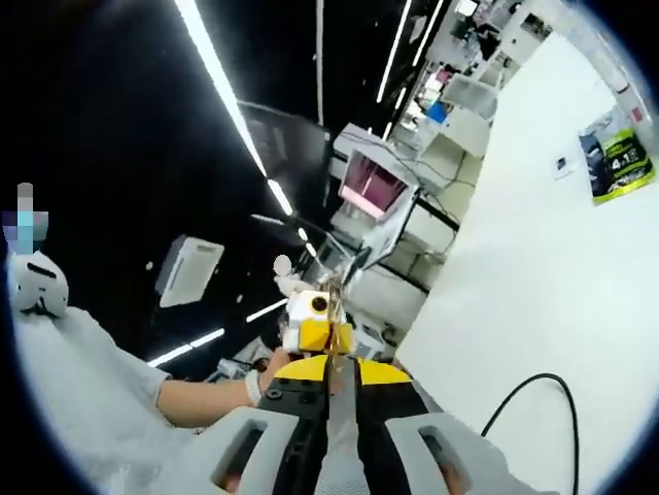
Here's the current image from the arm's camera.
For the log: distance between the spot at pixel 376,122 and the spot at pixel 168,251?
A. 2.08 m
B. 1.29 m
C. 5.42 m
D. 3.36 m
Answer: C
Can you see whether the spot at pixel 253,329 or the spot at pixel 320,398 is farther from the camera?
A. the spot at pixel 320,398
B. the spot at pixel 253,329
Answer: B
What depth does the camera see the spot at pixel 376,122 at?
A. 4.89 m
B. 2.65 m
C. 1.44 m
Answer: A
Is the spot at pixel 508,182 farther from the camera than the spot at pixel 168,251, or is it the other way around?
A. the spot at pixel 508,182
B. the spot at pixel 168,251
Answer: B
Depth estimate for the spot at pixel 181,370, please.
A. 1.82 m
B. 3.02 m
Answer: B
